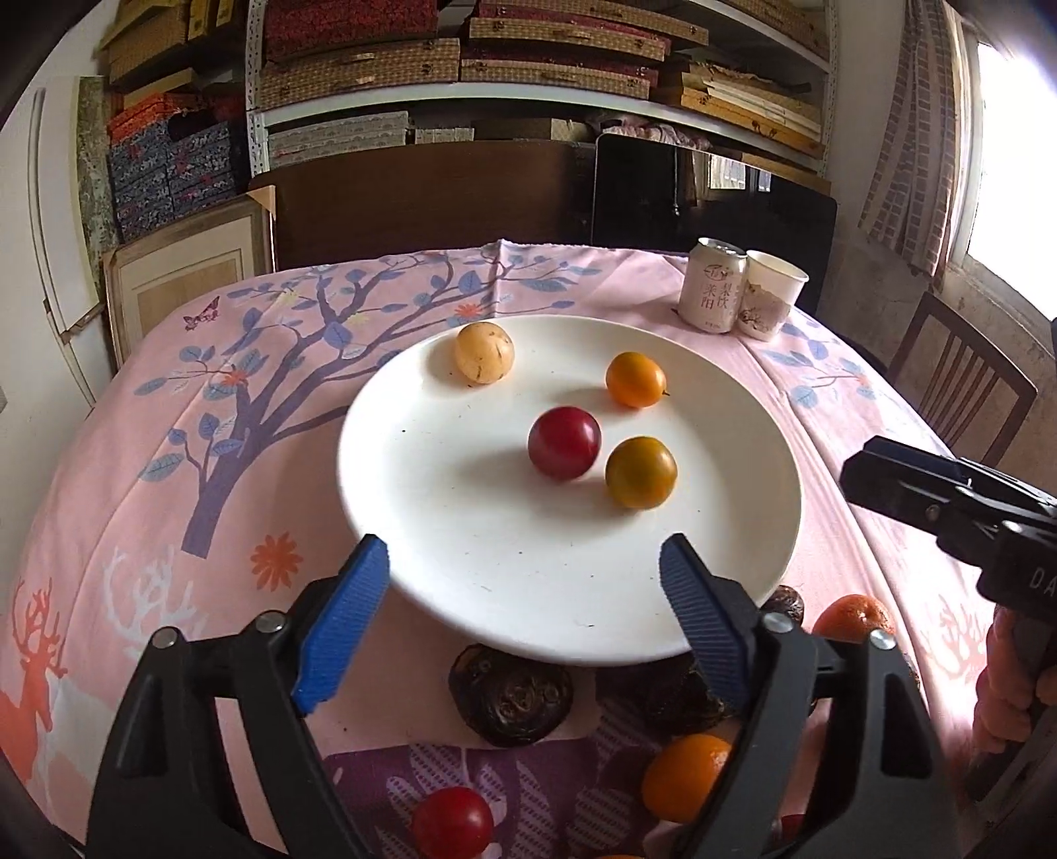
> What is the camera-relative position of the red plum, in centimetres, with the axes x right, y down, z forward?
(2.0, 0.3, 20.1)
